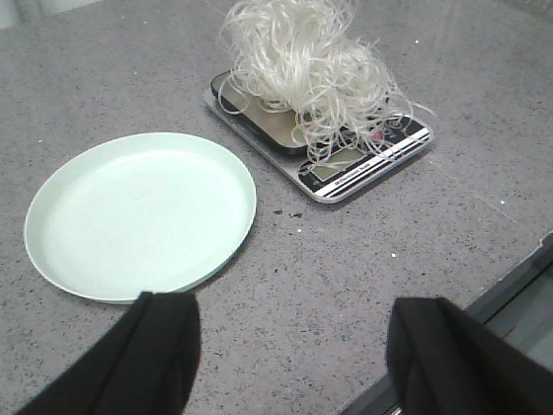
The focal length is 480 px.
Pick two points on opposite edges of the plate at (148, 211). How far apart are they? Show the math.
Actual size ≈ 18.1 cm
Edge pixels: (25, 243), (255, 190)
Size in pixels = √((255 - 25)² + (243 - 190)²) = 236 px
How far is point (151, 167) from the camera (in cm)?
45.0
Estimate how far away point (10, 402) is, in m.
0.31
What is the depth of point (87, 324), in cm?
34.8
